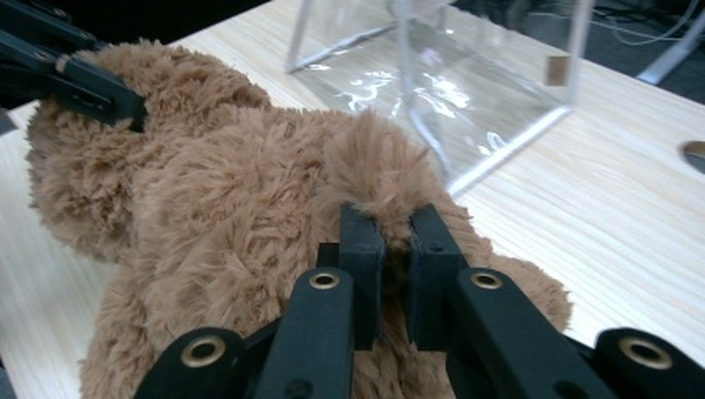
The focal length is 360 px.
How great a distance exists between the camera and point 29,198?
312 mm

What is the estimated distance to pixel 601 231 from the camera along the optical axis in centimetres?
28.7

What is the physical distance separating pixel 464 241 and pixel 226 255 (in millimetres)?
70

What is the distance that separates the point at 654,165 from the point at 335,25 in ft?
1.298

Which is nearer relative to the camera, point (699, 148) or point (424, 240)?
point (424, 240)

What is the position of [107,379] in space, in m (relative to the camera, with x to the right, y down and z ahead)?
(-0.083, 0.061, 0.121)

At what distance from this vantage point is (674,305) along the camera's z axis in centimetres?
25.1

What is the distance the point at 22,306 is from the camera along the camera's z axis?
0.832 ft

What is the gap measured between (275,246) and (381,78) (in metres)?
0.349

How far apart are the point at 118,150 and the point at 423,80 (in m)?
0.322

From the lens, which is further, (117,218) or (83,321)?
(83,321)

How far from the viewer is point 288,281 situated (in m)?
0.095

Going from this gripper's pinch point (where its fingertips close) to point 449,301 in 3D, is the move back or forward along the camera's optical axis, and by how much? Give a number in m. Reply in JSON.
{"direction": "back", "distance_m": 0.038}

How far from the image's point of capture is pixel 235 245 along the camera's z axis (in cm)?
10.7

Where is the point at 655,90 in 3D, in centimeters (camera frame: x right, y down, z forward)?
(33.7, -12.1, 39.8)

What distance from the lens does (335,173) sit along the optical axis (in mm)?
117

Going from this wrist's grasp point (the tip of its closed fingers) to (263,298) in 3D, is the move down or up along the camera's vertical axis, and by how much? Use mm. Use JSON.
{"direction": "down", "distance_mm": 19}

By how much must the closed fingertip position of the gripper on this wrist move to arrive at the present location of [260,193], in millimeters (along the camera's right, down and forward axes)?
(-41, -8, 14)

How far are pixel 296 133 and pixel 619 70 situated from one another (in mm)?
1794

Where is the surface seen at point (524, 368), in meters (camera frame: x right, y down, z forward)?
(0.024, 0.023, 0.050)

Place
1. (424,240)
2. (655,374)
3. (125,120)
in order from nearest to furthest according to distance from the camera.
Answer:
(655,374) < (424,240) < (125,120)

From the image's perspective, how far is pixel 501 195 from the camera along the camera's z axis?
0.310 metres

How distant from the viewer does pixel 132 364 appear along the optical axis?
0.401 ft

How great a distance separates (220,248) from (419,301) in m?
0.061

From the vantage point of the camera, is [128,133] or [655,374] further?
[128,133]

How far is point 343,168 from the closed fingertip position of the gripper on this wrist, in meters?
0.020

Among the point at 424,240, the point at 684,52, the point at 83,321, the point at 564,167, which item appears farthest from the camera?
the point at 684,52
